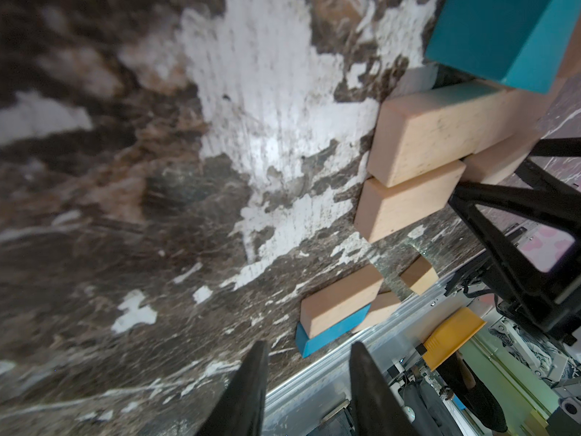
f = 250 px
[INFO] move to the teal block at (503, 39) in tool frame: Right: 5 cm, then up: 10 cm, then forward: 2 cm.
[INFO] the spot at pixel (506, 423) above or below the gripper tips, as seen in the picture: Below.
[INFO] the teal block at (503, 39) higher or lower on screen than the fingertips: Higher.
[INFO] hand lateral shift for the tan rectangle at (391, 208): Right: 4 cm.
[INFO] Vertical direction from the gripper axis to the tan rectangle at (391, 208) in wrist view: Up.
